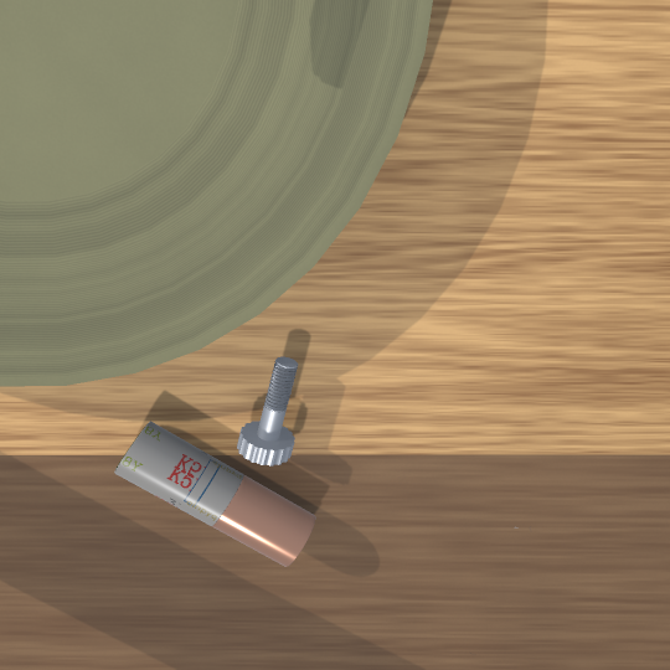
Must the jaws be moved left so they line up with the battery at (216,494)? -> yes
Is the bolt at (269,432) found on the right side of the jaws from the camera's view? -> no
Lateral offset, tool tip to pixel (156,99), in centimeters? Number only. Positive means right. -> -6.9
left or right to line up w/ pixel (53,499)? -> left
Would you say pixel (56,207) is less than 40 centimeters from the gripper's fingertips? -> yes
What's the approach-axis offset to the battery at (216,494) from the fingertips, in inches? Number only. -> 5.1
